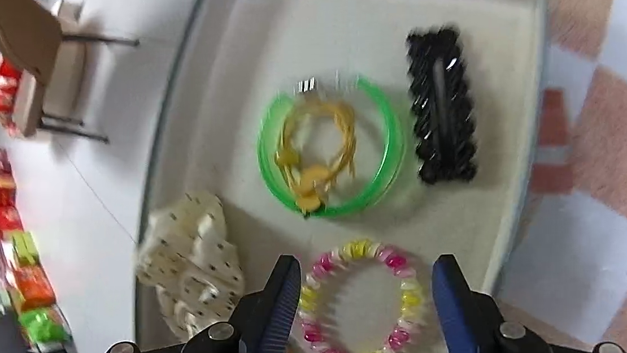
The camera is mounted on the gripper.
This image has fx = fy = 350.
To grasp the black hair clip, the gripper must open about 30 mm.
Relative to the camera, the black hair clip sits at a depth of 156 mm.
